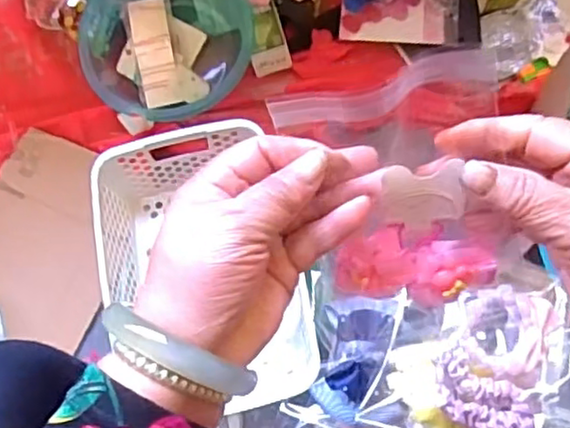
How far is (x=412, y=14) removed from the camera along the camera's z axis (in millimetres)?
923

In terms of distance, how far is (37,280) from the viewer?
2.504 ft

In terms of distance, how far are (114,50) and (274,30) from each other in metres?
0.232

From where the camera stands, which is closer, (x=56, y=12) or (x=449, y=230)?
(x=449, y=230)

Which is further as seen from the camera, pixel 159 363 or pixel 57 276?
pixel 57 276

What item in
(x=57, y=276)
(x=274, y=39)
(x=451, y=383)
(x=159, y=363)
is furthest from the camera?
(x=274, y=39)

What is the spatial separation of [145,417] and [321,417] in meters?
0.300

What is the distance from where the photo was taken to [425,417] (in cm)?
49.3

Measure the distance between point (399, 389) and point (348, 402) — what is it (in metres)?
0.046

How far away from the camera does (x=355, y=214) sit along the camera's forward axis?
0.309m

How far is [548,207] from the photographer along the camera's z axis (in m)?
0.271

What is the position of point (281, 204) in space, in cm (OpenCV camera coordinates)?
(-0.1, -0.4, 29.2)

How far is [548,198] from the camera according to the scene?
27.3 centimetres

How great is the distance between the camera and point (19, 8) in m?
0.966

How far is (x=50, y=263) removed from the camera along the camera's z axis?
2.540 feet

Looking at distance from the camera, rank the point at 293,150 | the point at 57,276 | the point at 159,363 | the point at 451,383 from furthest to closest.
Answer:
the point at 57,276 → the point at 451,383 → the point at 293,150 → the point at 159,363

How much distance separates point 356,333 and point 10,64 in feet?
2.211

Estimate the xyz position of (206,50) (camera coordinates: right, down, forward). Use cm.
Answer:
(-11.1, -22.8, 93.5)

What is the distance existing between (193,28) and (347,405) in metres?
0.580

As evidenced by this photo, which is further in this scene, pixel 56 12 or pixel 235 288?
pixel 56 12

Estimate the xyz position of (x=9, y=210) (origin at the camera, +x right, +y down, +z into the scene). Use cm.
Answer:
(-35.0, -0.4, 83.4)

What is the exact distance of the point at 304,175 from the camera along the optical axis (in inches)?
11.85

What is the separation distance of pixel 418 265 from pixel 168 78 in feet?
2.065
